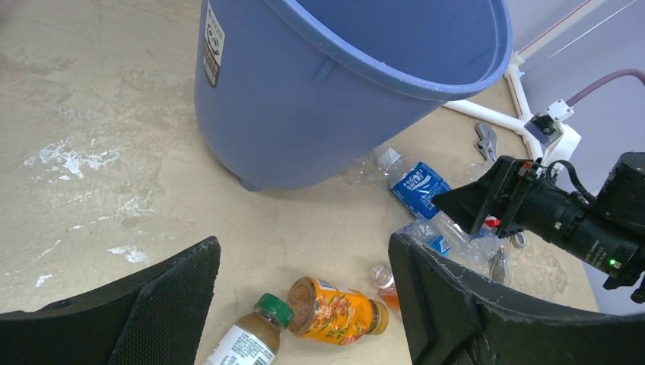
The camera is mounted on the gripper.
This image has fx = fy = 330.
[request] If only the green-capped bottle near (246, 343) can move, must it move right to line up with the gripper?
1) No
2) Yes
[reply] 2
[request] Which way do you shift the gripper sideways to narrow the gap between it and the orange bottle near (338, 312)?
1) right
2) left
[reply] 1
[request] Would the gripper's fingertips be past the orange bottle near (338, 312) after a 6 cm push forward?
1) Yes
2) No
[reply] 1
